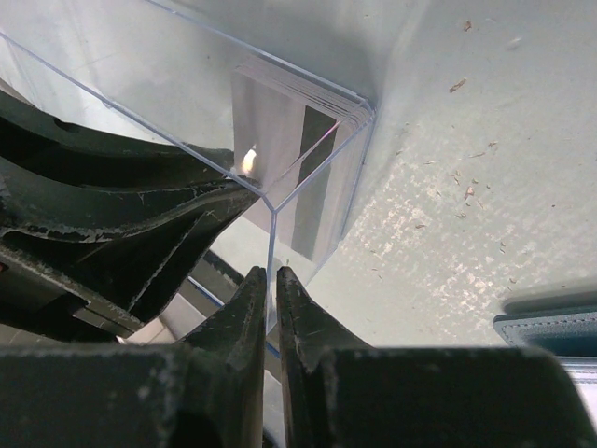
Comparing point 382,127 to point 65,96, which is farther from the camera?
point 65,96

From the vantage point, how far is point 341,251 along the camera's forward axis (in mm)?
214

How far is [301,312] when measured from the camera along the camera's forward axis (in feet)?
0.318

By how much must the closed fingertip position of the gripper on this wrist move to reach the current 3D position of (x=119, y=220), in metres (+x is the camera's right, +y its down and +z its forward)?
(-0.044, -0.019, -0.032)

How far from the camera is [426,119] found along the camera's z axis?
138 mm

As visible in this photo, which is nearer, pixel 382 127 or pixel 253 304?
pixel 253 304

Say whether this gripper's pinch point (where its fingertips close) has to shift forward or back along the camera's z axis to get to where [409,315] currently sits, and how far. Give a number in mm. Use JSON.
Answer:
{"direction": "forward", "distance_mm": 64}

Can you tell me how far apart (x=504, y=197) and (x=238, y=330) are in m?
0.104

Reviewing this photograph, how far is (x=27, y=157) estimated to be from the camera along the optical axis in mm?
118

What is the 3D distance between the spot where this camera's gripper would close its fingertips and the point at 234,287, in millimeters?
195

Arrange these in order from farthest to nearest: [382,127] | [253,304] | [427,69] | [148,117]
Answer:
1. [148,117]
2. [382,127]
3. [427,69]
4. [253,304]

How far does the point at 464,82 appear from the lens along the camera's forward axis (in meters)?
0.123

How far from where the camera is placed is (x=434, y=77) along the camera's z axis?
12.7 centimetres

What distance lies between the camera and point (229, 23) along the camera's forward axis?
6.39 inches

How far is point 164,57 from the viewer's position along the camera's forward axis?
201 millimetres

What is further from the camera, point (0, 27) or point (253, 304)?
point (0, 27)

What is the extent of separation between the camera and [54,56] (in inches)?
10.85

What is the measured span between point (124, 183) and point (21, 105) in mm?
41

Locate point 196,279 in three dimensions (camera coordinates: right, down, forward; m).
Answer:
(-0.098, 0.053, 0.376)

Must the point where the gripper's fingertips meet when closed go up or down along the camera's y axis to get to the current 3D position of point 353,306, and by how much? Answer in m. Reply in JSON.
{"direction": "down", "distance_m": 0.032}

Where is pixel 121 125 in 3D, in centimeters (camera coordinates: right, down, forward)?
(-12.6, -7.0, 27.8)

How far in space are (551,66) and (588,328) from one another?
0.297 ft

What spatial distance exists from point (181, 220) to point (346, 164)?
69 mm

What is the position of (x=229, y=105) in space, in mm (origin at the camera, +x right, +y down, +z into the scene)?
(-34, -57, 193)

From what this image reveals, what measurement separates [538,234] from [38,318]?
0.162 metres

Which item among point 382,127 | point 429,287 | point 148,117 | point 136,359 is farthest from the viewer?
point 148,117

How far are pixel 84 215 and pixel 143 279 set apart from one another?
0.167ft
